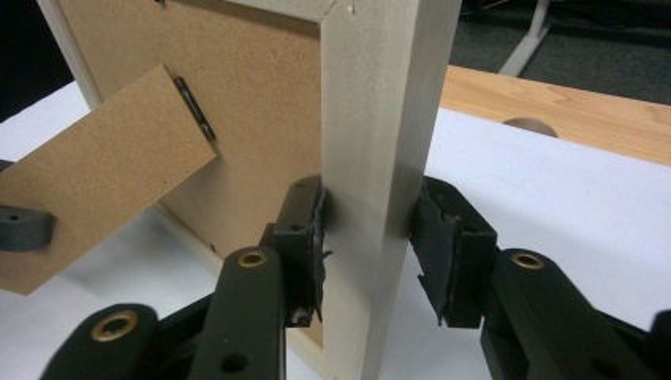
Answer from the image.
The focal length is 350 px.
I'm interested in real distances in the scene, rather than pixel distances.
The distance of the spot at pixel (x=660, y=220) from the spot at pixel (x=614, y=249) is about 0.040 meters.
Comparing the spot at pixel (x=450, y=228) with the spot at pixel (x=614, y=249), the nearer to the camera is the spot at pixel (x=450, y=228).
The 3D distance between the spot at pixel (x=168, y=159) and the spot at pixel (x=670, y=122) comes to 0.394 meters.
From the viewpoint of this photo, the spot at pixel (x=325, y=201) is 0.095 meters away.
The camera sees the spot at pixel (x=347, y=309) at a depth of 0.118 meters.
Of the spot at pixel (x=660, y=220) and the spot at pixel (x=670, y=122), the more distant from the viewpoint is the spot at pixel (x=670, y=122).
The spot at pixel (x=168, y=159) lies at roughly 0.175 meters from the camera.
